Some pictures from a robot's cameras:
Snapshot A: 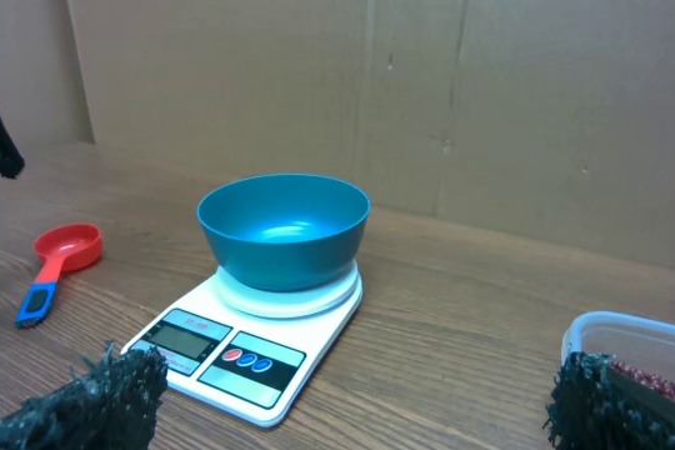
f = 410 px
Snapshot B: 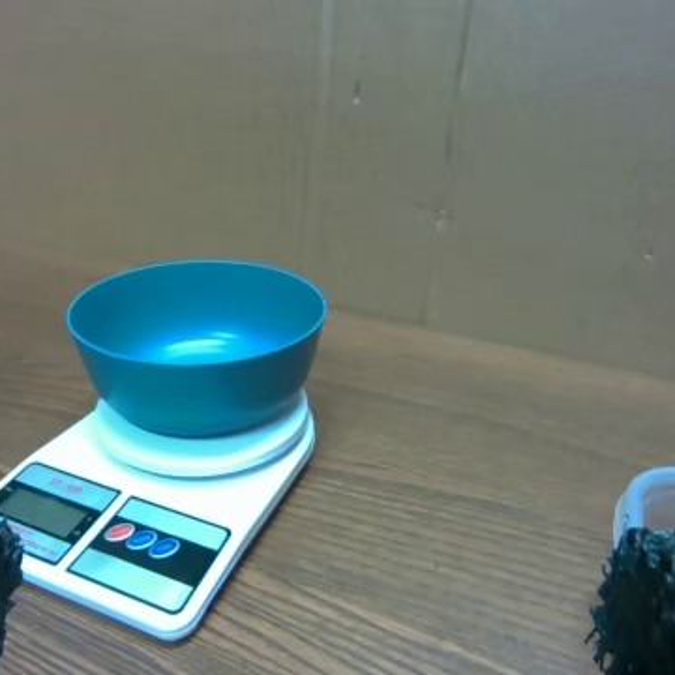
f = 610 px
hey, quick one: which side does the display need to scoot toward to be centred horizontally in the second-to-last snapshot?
right
